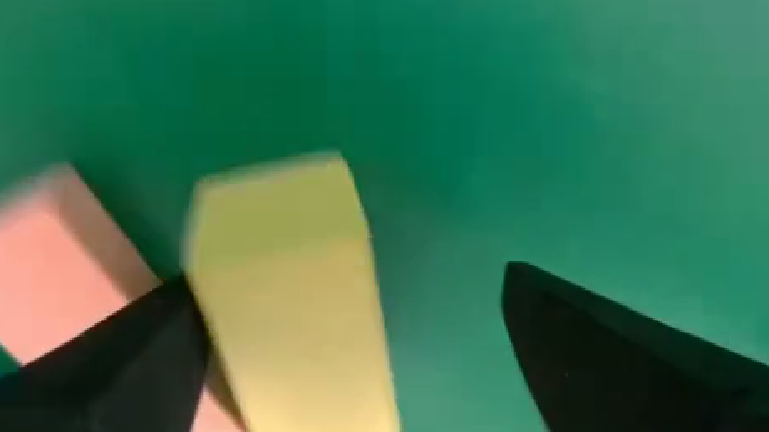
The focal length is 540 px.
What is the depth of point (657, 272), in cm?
12.8
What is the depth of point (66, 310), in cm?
10.7
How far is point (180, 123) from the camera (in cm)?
10.4
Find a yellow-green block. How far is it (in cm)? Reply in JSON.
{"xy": [292, 315], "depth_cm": 8.8}
